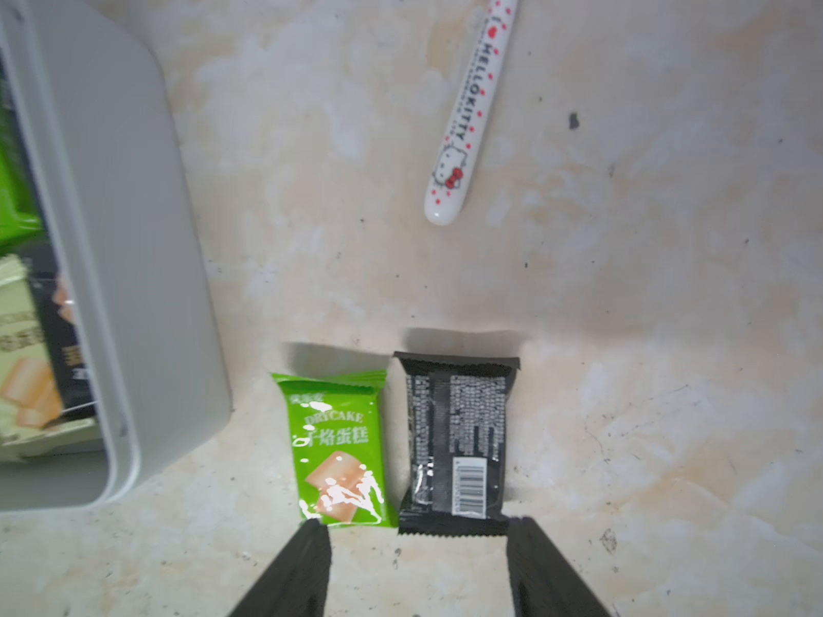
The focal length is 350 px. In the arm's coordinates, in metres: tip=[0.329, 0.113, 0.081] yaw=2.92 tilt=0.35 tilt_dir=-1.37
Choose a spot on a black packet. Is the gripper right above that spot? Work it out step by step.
Black packet: pixel (456, 388)
Spot straight below the gripper: (442, 427)
Error right in the image ≈ 0.006 m
Error up in the image ≈ 0.016 m
Image right, in the arm's axes = (cos(yaw), sin(yaw)) = (cos(2.92), sin(2.92)) = (-0.976, 0.220)
Image up, in the arm's axes = (-sin(yaw), cos(yaw)) = (-0.220, -0.976)
Move = error right × image right + error up × image up = 0.006 × (-0.976, 0.220) + 0.016 × (-0.220, -0.976) = (-0.009, -0.014) m
Goal = tip + move = (0.329, 0.113) + (-0.009, -0.014) = (0.320, 0.099) m
Length of the move = √((-0.009)² + (-0.014)²) = 0.017 m
Lined up (within 0.02 m)? 0.017 < 0.02, so yes
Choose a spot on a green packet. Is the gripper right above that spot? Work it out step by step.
Green packet: pixel (333, 407)
Spot straight below the gripper: (442, 427)
Error right in the image ≈ -0.049 m
Error up in the image ≈ 0.004 m
Image right, in the arm's axes = (cos(yaw), sin(yaw)) = (cos(2.92), sin(2.92)) = (-0.976, 0.220)
Image up, in the arm's axes = (-sin(yaw), cos(yaw)) = (-0.220, -0.976)
Move = error right × image right + error up × image up = -0.049 × (-0.976, 0.220) + 0.004 × (-0.220, -0.976) = (0.047, -0.015) m
Goal = tip + move = (0.329, 0.113) + (0.047, -0.015) = (0.376, 0.098) m
Length of the move = √(0.047² + (-0.015)²) = 0.049 m
Lined up (within 0.02 m)? 0.049 ≥ 0.02, so no
